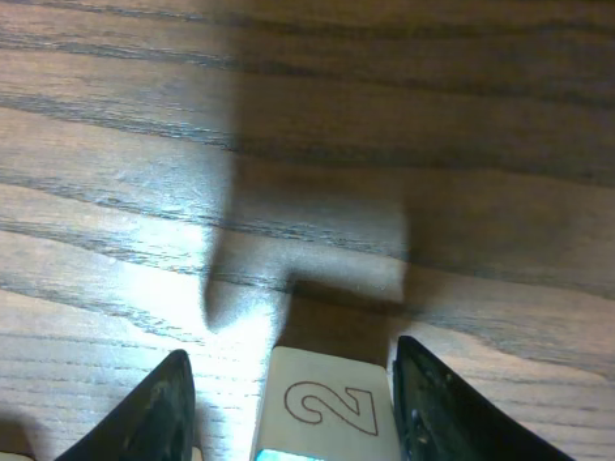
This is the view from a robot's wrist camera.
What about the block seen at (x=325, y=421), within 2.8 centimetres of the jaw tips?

yep

